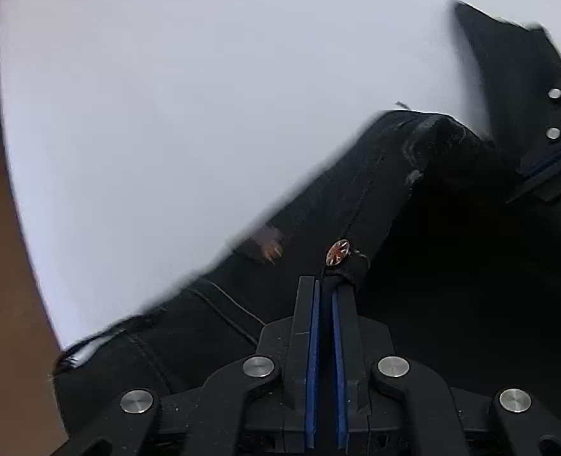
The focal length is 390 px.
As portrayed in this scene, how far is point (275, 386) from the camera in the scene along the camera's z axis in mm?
85

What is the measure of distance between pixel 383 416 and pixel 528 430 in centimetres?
2.9

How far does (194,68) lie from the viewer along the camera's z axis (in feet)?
1.552

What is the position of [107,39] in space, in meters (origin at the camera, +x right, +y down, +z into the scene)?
(-0.272, -0.278, 0.520)

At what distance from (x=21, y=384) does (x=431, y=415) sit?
3.330 ft

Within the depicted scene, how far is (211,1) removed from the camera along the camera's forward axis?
58.1 cm

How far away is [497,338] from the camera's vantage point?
22.2cm

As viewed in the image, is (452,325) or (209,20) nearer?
(452,325)

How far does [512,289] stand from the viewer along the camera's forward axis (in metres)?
0.239

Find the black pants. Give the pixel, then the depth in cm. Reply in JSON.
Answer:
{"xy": [463, 286], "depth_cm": 24.6}

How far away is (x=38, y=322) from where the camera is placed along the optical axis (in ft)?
2.774

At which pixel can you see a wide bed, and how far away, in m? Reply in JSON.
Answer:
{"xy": [209, 64], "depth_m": 0.477}

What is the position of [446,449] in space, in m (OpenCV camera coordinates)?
(0.027, 0.039, 0.057)

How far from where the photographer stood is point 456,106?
438 millimetres

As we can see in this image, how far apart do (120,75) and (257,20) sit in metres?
0.224

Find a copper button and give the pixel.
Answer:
(339, 252)

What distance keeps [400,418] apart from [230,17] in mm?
606

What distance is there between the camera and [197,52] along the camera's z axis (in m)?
0.494
